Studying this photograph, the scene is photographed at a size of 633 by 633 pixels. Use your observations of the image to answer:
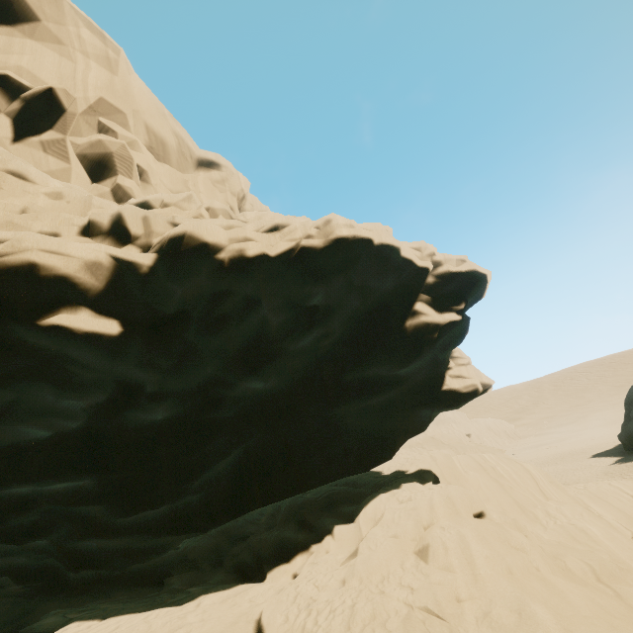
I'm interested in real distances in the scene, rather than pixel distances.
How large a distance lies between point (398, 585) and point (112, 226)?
34.3 feet

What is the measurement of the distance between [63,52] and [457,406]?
1101 inches

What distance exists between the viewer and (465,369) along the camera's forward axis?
13.5m

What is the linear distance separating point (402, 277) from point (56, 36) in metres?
23.7

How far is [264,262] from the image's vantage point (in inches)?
314

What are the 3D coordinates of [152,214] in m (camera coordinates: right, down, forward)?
(-4.38, -2.74, 8.47)

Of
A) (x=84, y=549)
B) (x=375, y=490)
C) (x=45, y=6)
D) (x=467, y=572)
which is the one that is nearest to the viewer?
(x=467, y=572)

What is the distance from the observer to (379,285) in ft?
33.7

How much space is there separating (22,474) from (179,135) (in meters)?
25.3

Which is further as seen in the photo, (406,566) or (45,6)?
(45,6)

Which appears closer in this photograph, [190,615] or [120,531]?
[190,615]

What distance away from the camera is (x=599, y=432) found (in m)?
58.7

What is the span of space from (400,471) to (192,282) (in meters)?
13.1

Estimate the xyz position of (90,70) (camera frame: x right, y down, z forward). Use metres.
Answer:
(-13.09, -14.23, 18.33)

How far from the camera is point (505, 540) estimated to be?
7.32m

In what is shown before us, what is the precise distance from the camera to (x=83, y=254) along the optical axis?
612 cm

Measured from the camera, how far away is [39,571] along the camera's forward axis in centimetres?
972

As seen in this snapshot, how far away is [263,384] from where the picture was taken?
10.5 m

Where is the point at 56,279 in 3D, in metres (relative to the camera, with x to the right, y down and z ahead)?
(-4.85, -0.69, 5.92)

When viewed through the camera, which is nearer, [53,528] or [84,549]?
[53,528]

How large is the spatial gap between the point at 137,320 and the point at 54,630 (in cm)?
677

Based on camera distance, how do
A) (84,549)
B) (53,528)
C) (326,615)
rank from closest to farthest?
1. (326,615)
2. (53,528)
3. (84,549)

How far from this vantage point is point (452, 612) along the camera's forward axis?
529 cm
